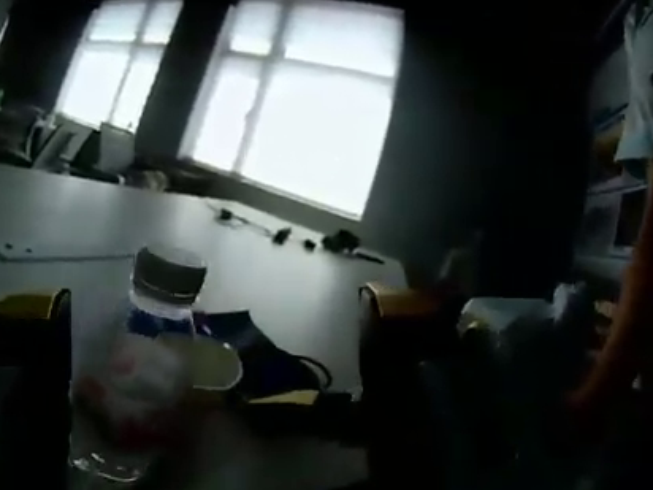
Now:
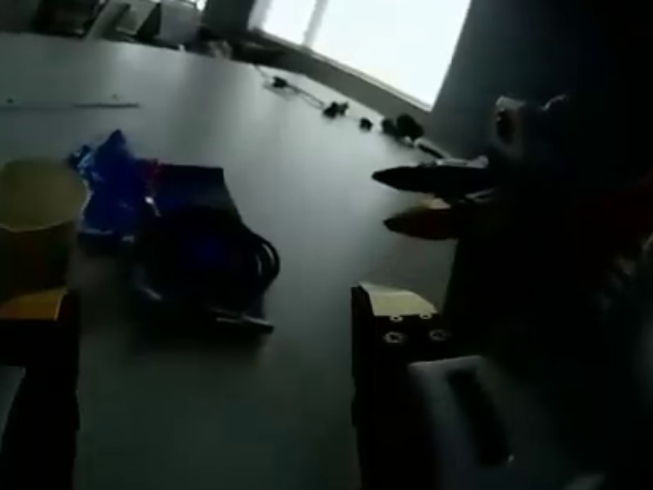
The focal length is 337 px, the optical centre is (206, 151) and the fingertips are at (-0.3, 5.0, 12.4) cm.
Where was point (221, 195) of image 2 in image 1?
[254, 334]
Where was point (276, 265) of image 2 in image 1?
[327, 380]
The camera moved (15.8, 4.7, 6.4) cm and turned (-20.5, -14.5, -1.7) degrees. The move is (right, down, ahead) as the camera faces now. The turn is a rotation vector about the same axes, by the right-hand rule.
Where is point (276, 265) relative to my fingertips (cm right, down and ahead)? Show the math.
Same point in image 1: (327, 380)
Lens distortion: too large to triangulate
Estimated depth ~ 28.1 cm
Right of the camera ~ 6.2 cm
Down from the camera ~ 10.1 cm
From the fingertips = (right, down, depth) - fingertips = (6.2, 10.1, 28.1) - (-0.3, 5.0, 12.4) = (6.5, 5.1, 15.7) cm
Between the fingers? no
